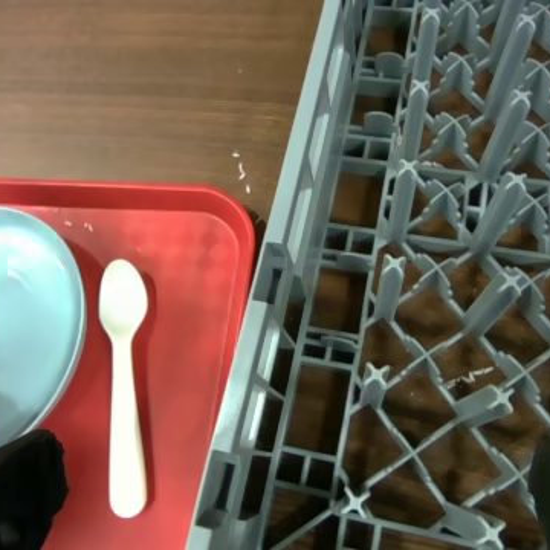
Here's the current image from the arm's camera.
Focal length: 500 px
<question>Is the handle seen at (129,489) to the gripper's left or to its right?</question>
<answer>In the photo, the handle seen at (129,489) is found to the left of the gripper.</answer>
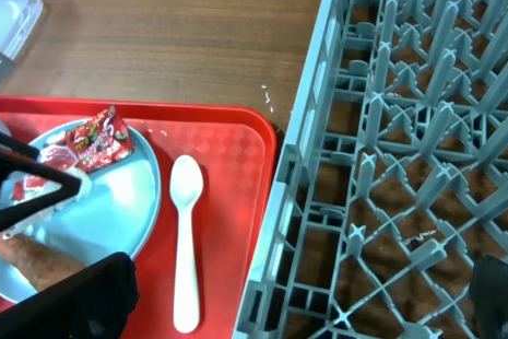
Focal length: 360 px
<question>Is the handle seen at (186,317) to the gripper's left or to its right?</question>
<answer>In the photo, the handle seen at (186,317) is found to the left of the gripper.</answer>
